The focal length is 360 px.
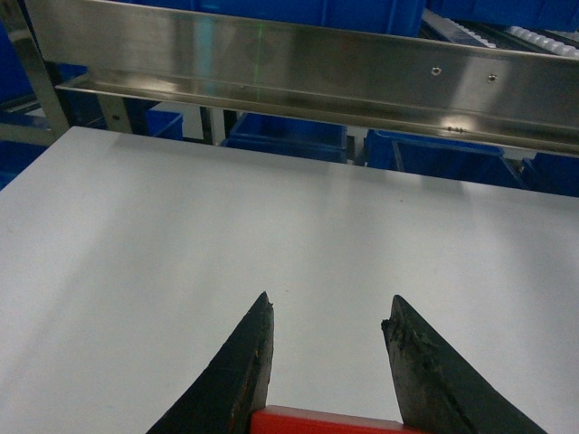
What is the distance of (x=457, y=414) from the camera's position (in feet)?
0.21

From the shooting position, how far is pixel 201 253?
0.39 m

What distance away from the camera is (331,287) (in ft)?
1.23

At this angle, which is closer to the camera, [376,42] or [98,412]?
[98,412]

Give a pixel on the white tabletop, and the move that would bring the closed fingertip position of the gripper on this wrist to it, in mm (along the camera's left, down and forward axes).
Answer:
(181, 227), offset (144, -20, 317)

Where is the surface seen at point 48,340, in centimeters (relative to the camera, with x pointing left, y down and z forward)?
(21.9, 10.1, 31.4)

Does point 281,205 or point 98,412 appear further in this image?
point 281,205

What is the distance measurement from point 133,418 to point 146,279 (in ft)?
0.43

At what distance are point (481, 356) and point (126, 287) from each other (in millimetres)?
344

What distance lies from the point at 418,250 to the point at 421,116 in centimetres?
15.4

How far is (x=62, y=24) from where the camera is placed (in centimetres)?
39.2

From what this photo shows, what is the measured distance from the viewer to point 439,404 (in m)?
0.07

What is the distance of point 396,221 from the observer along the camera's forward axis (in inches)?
17.63

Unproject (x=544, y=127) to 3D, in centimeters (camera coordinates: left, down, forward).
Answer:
(-28.0, -11.1, 41.2)

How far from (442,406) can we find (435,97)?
0.39 metres

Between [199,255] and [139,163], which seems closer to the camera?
[199,255]

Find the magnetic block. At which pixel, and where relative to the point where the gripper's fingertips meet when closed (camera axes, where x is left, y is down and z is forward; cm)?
(331, 421), offset (0.2, 1.6, -3.0)

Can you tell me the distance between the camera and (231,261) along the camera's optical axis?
38.9 centimetres

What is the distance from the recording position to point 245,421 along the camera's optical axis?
0.227ft
